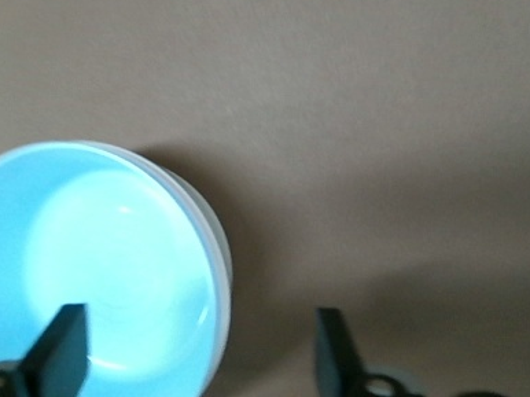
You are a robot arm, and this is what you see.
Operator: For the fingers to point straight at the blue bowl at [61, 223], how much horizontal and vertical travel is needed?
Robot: 72 mm to the left and 9 mm up.
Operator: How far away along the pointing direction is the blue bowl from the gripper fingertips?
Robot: About 86 mm.
